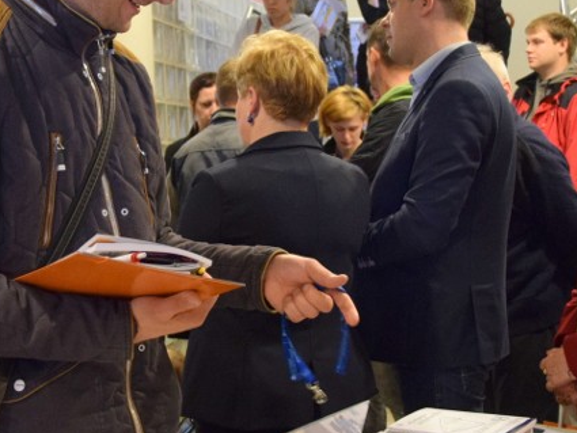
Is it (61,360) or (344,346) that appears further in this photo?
(344,346)

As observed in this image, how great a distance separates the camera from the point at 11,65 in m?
1.46

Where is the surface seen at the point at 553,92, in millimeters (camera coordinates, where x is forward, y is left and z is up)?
(5004, -1345, 628)

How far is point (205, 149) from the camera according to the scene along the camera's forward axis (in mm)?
3880

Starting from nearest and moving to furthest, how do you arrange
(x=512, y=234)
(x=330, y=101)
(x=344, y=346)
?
(x=344, y=346), (x=512, y=234), (x=330, y=101)

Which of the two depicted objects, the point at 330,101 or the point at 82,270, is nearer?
the point at 82,270

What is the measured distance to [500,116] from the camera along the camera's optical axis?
2.70 m

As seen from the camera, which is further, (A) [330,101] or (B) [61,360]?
(A) [330,101]

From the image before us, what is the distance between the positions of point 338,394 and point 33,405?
117 cm

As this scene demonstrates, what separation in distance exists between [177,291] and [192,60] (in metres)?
5.34

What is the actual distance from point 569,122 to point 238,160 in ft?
9.19

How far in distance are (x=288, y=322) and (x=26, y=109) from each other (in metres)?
1.14

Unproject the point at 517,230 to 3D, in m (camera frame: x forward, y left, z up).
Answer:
(3.16, -0.73, -0.04)

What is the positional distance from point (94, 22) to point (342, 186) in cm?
114

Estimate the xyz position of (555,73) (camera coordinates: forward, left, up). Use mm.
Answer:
(5156, -1401, 747)

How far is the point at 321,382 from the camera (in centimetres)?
245

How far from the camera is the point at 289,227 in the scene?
8.09 ft

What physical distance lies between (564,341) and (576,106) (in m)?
2.81

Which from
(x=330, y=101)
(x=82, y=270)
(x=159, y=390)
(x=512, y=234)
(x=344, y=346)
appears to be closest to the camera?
(x=82, y=270)

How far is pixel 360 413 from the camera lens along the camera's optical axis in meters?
2.03

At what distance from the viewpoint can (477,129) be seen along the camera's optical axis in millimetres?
2631

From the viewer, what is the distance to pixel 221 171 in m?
2.48

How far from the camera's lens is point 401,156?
2.76 m
